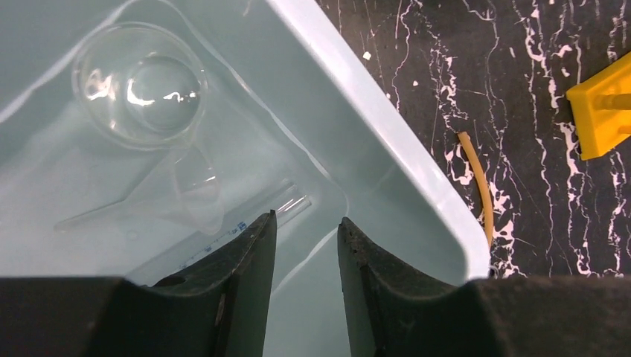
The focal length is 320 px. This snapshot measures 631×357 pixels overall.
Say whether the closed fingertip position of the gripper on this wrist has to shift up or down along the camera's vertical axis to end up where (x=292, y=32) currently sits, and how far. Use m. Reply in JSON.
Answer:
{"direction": "up", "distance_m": 0.062}

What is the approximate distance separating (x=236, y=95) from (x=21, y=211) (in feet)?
0.49

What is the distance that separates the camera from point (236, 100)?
0.726ft

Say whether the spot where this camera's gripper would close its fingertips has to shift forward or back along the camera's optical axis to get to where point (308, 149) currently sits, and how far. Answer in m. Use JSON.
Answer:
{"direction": "forward", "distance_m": 0.075}

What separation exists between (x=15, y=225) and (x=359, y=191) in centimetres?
21.1

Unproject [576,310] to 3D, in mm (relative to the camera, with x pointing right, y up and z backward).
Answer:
(27, -13, -32)

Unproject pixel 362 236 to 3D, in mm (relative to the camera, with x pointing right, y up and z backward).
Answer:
(19, -19, -114)

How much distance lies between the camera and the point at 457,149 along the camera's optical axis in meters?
0.29

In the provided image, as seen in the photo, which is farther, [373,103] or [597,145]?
[597,145]

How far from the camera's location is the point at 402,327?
0.168 feet

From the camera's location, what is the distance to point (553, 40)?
29.5 cm

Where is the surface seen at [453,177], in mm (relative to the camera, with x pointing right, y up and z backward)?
(133, 4, -296)

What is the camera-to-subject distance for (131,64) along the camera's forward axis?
0.652ft

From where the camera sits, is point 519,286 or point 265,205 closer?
point 519,286

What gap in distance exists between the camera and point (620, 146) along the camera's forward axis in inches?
13.78

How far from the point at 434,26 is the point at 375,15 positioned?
0.175 feet

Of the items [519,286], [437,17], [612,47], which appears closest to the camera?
[519,286]

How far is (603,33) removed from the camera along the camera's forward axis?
0.31 m

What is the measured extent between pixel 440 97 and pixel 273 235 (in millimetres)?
212

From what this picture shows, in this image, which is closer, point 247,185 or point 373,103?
point 373,103

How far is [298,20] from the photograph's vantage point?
3.63 inches

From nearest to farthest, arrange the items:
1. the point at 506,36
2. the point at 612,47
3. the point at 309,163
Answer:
1. the point at 309,163
2. the point at 506,36
3. the point at 612,47

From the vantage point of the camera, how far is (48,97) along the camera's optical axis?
191 mm

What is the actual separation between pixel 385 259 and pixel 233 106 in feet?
0.55

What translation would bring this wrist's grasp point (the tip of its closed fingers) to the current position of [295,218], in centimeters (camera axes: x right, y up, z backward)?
(-0.8, -1.1, -10.2)

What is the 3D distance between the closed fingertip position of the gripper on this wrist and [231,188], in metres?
0.10

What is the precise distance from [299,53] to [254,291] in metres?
0.08
